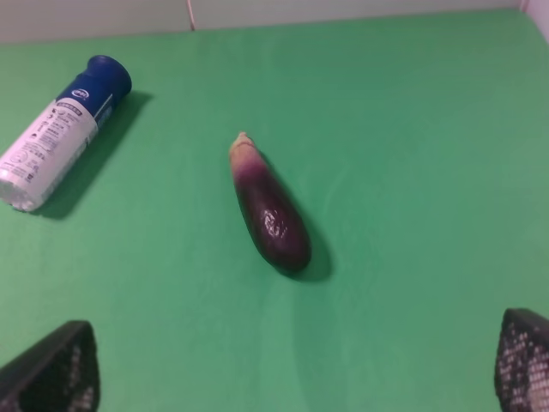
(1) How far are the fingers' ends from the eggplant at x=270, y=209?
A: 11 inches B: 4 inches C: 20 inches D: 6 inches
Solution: A
